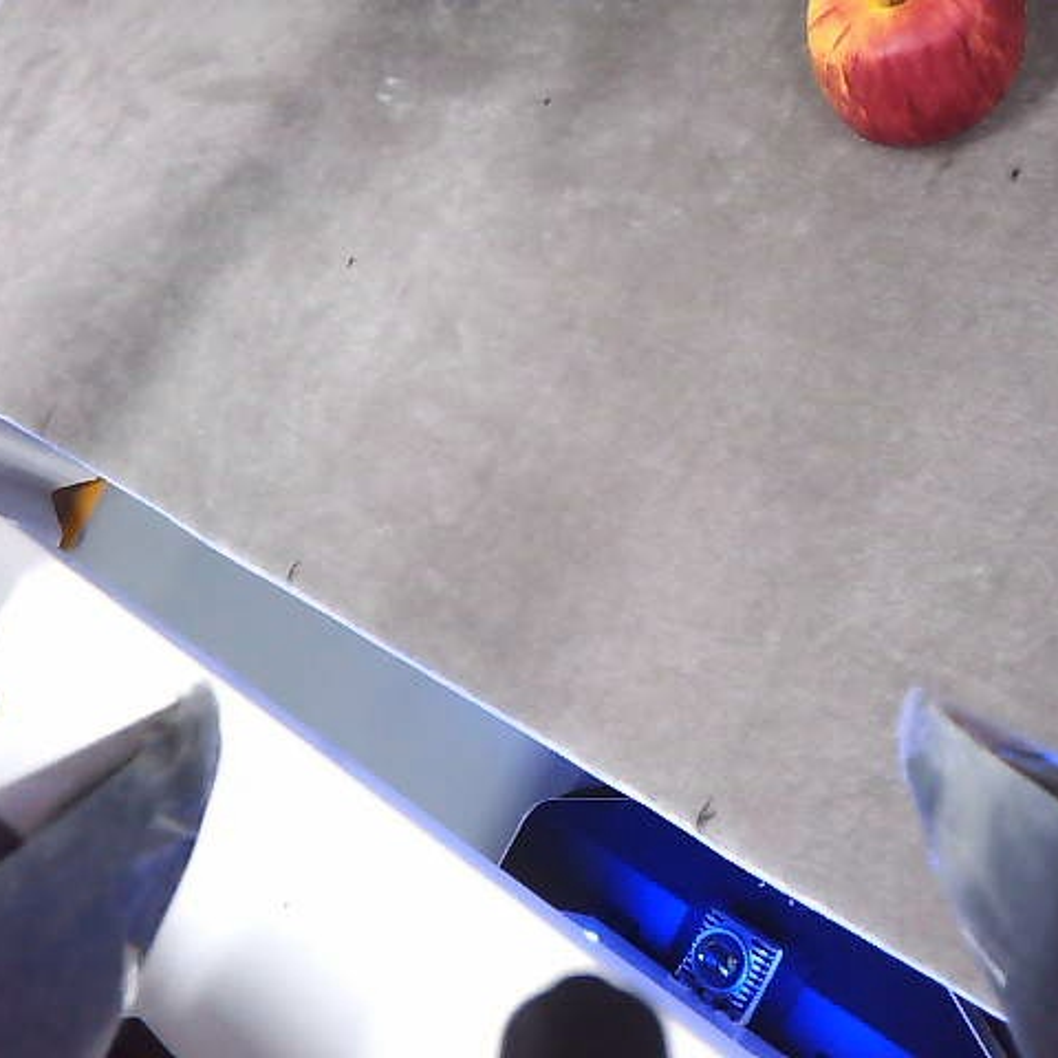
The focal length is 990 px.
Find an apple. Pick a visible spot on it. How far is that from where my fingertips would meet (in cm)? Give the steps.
Where the fingertips would meet: at (567, 717), depth: about 13.4 cm
Apple: at (913, 65), depth: about 32.3 cm
Ahead = object depth - fingertip depth = 32.3 - 13.4 = 18.9 cm
Right of the fingertips: about 11.2 cm
Down from the fingertips: about -17.5 cm
Total distance = sqrt(ahead^2 + right^2 + down^2) = sqrt(18.9^2 + 11.2^2 + (-17.5)^2) = 28.1 cm
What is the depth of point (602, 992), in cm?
32.9
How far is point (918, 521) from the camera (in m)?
0.330
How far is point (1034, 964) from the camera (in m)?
0.104
